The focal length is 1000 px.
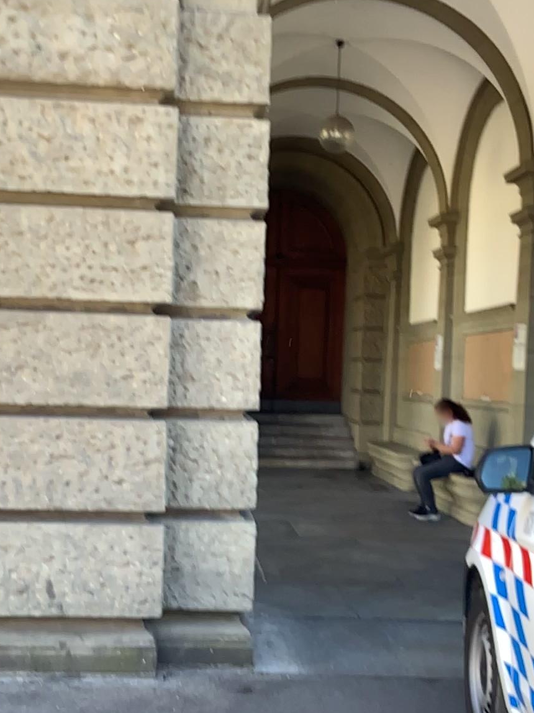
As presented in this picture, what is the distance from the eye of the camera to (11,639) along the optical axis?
4769 mm

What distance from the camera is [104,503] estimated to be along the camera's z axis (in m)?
4.82

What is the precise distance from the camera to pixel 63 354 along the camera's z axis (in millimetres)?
4791

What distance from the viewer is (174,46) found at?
4963 millimetres

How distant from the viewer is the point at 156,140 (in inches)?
193

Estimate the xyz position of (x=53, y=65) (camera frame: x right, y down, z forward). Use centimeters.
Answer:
(-102, -138, 478)

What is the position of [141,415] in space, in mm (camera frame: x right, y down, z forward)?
(-611, 287, 4874)

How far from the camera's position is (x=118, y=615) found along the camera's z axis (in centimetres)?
482

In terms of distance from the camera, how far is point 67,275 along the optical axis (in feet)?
15.7

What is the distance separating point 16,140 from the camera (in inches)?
188

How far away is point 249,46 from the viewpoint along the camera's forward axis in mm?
5008
